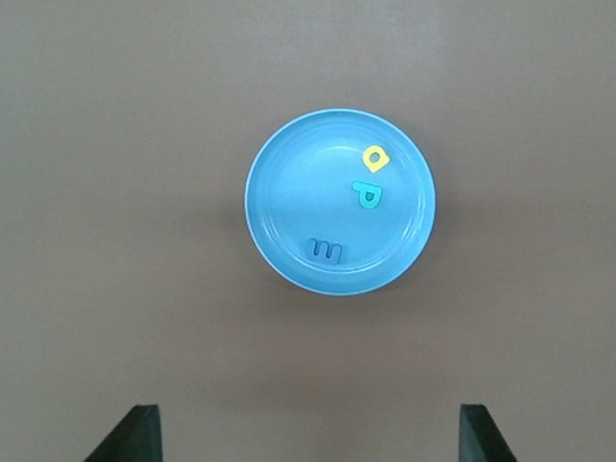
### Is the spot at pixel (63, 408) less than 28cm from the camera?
No.

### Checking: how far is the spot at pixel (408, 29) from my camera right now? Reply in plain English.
Along the camera's viewing axis, the spot at pixel (408, 29) is 50.0cm out.

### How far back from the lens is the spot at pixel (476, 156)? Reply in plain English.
The depth of the spot at pixel (476, 156) is 52.4cm.

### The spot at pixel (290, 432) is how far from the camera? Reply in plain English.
Seen from the camera, the spot at pixel (290, 432) lies at a depth of 62.3cm.

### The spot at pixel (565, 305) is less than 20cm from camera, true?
No.

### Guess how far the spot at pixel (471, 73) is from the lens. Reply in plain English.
The depth of the spot at pixel (471, 73) is 50.5cm.

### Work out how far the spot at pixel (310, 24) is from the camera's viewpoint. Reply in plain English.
The spot at pixel (310, 24) lies at roughly 50.7cm from the camera.

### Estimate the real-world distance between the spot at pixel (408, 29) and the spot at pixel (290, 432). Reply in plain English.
The 3D distance between the spot at pixel (408, 29) and the spot at pixel (290, 432) comes to 48.1cm.

